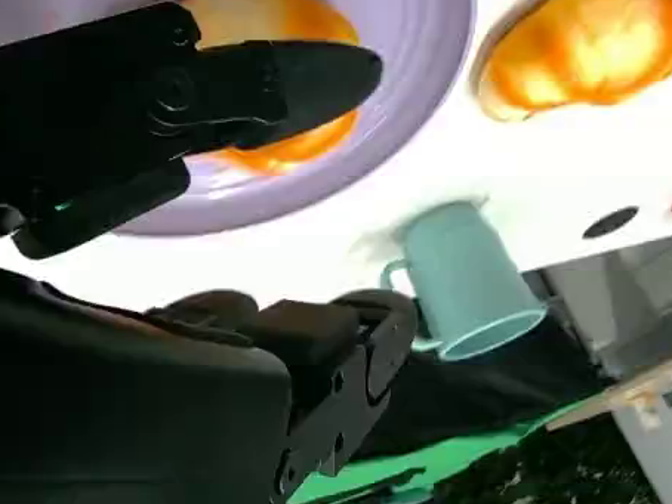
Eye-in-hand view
Pixel [493, 312] has a depth from the camera of 15.2 inches.
Looking at the bread @ [276, 16] and pixel [598, 439], the one further back is pixel [598, 439].
The range from the camera to pixel [329, 163] is 11.6 inches.
The image puts pixel [459, 322] at a depth of 15.4 inches.
Looking through the camera, pixel [366, 116] is about 10.8 inches away.
The distance from the camera to pixel [576, 278] comes out to 84.6 inches.
Pixel [555, 455] lies at roughly 163.8 inches from the camera.
Straight-line distance, pixel [329, 163] to pixel [598, 439]: 175.4 inches.
